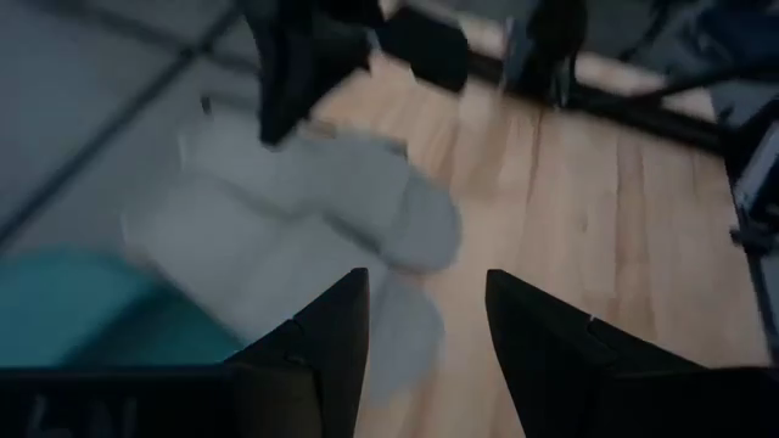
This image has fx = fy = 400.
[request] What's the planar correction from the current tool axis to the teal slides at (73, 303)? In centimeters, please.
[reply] To center the teal slides at (73, 303) on the tool axis, the gripper moves 20.3 centimeters left and 7.1 centimeters down.
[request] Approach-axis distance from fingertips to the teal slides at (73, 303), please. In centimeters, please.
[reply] 10.7 centimeters more.
